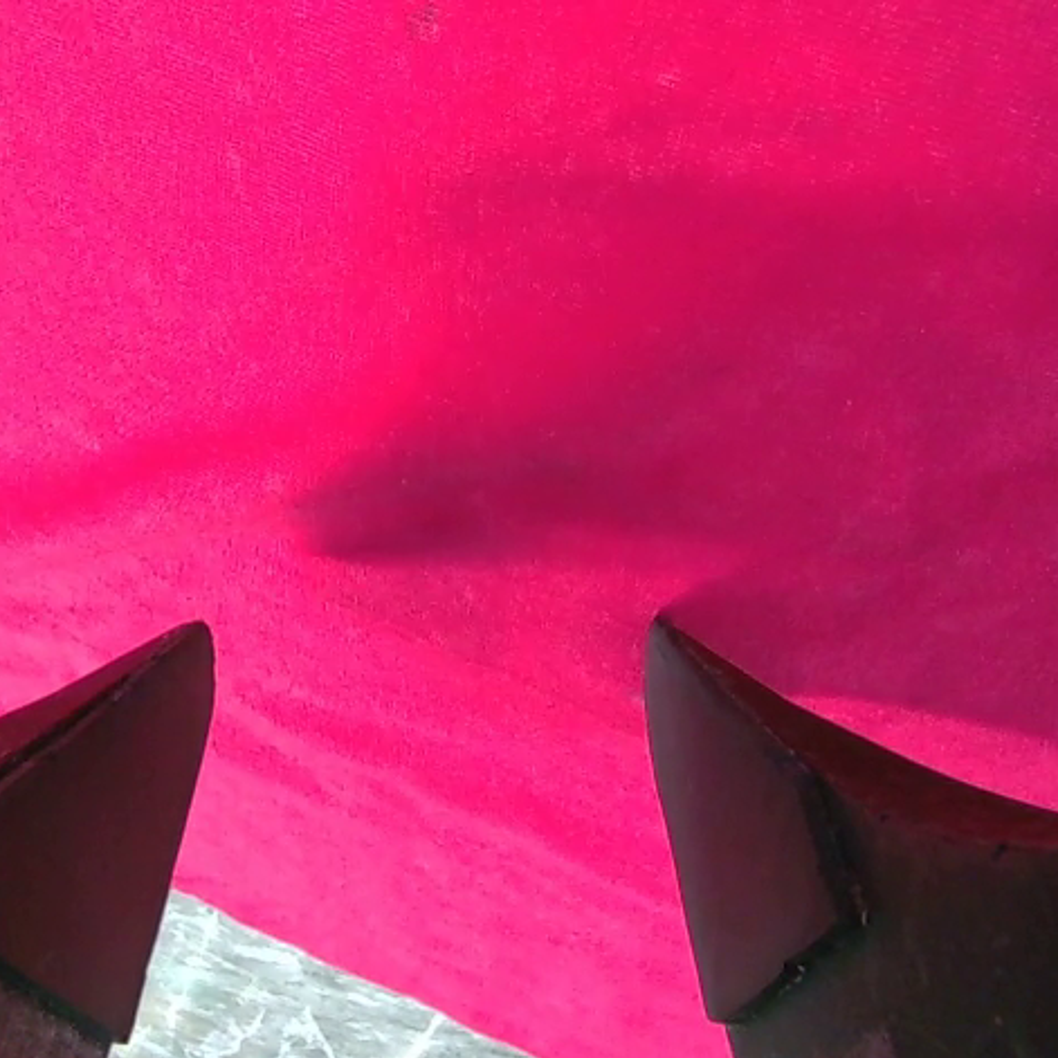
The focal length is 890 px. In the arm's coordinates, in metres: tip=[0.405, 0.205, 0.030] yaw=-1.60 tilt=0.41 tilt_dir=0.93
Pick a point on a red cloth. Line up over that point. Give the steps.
Red cloth: at (409, 342)
Going straight down, the gripper lands at: (451, 598)
Error right in the picture ~ -0.005 m
Error up in the picture ~ 0.049 m
Picture right, in the arm's axes = (cos(yaw), sin(yaw)) = (cos(-1.60), sin(-1.60)) = (-0.029, -1.000)
Picture up, in the arm's axes = (-sin(yaw), cos(yaw)) = (1.000, -0.029)
Move = error right * picture right + error up * picture up = -0.005 * (-0.029, -1.000) + 0.049 * (1.000, -0.029) = (0.049, 0.004) m
Target = tip + move = (0.405, 0.205) + (0.049, 0.004) = (0.454, 0.209) m
Length of the move = sqrt(0.049**2 + 0.004**2) = 0.049 m
Lined up to begin with (within 0.02 m)? 0.049 >= 0.02, so no
